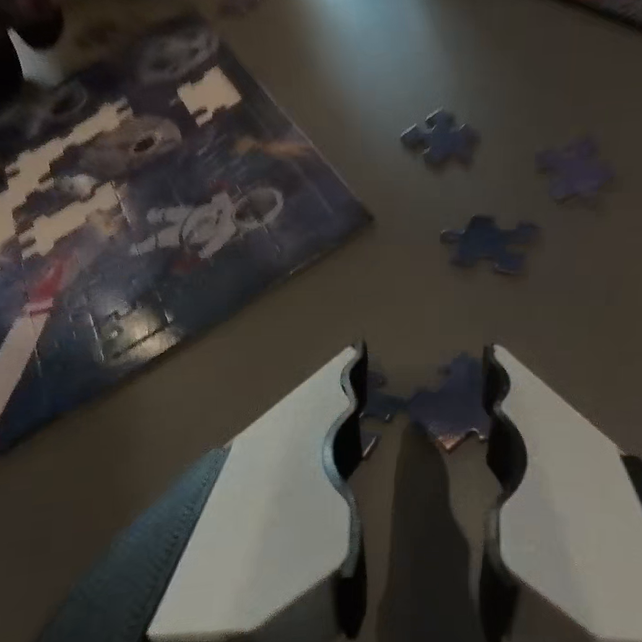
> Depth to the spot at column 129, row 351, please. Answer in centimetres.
25.2 centimetres.
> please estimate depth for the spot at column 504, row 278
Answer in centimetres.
19.3 centimetres.
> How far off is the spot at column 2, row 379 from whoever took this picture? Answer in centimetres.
27.6 centimetres.
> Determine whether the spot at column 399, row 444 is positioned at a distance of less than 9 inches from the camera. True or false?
True.
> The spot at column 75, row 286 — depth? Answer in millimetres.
296 millimetres.
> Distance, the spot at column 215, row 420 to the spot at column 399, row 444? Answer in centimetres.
7.8 centimetres.
